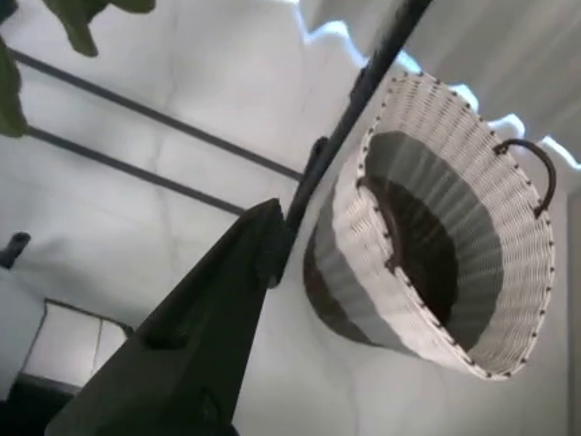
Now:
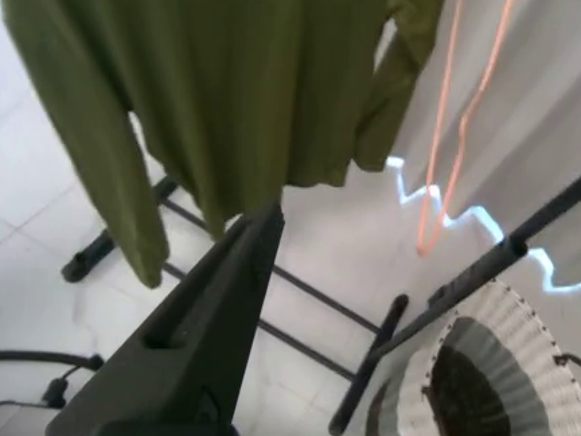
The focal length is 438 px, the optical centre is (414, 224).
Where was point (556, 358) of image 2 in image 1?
[496, 149]
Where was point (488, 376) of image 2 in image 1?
[426, 199]
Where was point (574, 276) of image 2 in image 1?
[501, 108]
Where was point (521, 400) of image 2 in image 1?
[462, 213]
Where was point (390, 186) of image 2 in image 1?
[290, 23]
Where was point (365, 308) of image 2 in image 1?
[283, 158]
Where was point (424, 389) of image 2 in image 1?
[359, 182]
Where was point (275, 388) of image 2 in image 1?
[191, 247]
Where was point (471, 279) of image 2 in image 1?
[397, 26]
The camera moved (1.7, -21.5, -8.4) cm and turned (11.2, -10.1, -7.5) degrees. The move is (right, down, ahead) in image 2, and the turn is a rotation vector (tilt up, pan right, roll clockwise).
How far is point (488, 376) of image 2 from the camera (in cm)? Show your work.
Match in image 1: (426, 199)
Lens distortion: small
Corrected for the turn = (426, 199) rotated by (-11.2, 10.1, 7.5) degrees = (502, 292)
Parallax in y = 292 - 376 = -84 px
Pixels from centre = 292 - 224 = 68 px
Depth = (focal length * move down - pixels from centre * move ahead) / parallax = (438 * (-21.5) - 68 * (-8.4)) / (-84) = (-9417 - (-571.2)) / (-84) = -8845.8 / (-84) = 105.3 cm
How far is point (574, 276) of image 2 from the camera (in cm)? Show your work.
Match in image 1: (501, 108)
Lens distortion: small
Corrected for the turn = (501, 108) rotated by (-11.2, 10.1, 7.5) degrees = (591, 210)
Parallax in y = 210 - 276 = -66 px
Pixels from centre = 210 - 224 = -14 px
Depth = (focal length * move down - pixels from centre * move ahead) / parallax = (438 * (-21.5) - (-14) * (-8.4)) / (-66) = (-9417 - 117.6) / (-66) = -9534.6 / (-66) = 144.5 cm
